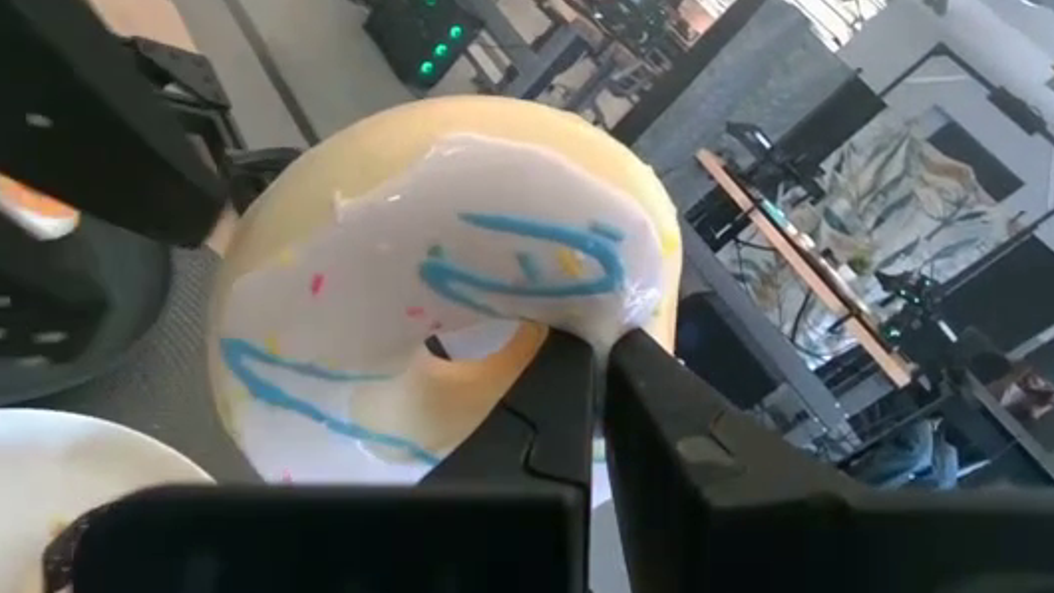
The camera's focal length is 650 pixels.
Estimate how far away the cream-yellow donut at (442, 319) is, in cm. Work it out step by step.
True size ~ 8.0 cm
Opposite edges: (213, 390), (649, 167)
Size in pixels = sqrt((649 - 213)**2 + (390 - 167)**2) = 490 px
Distance = focal length * true size / size in pixels = 650 * 8.0 / 490 = 10.6 cm
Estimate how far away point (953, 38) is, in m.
3.438
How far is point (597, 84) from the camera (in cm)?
384.8
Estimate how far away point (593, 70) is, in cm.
384.3
